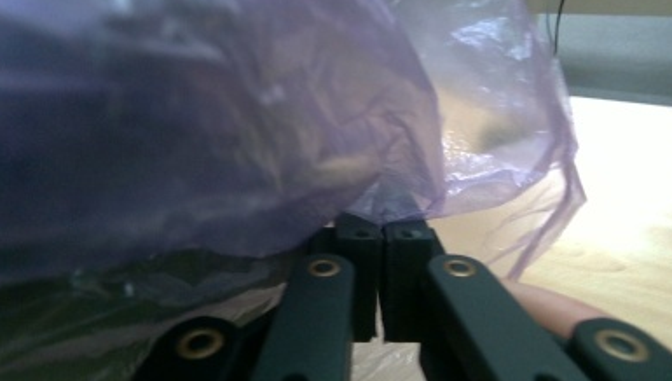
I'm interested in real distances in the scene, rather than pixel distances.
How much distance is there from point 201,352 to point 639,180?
11.97 inches

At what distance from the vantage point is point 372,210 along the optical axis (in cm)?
9.4

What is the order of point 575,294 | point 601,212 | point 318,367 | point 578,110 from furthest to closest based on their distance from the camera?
point 578,110 → point 601,212 → point 575,294 → point 318,367

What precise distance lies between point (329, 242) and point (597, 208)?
0.763ft

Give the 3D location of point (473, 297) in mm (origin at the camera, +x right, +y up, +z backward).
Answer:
(23, -18, -63)

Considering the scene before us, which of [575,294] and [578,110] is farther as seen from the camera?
[578,110]

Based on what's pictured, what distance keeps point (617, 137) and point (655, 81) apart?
1599mm

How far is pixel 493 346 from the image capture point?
5.2cm

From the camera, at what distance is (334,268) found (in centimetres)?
7.4

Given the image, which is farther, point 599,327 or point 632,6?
point 632,6

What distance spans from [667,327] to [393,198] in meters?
0.19

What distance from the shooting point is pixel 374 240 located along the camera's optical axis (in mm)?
82

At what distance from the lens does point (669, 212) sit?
234mm

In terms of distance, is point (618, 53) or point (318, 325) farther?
point (618, 53)

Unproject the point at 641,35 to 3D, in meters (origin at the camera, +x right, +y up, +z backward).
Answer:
(1.333, 0.675, -1.627)

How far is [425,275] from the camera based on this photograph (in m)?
0.07

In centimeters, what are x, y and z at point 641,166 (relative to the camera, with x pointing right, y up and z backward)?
(21.6, 1.7, -26.5)

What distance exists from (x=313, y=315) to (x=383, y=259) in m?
0.03

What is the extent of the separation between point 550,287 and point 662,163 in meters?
0.14

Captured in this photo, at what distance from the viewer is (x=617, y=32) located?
1.66 meters

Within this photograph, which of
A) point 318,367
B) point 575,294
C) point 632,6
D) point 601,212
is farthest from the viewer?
point 632,6

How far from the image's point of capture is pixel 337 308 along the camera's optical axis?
0.06 meters

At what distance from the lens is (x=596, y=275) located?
212mm
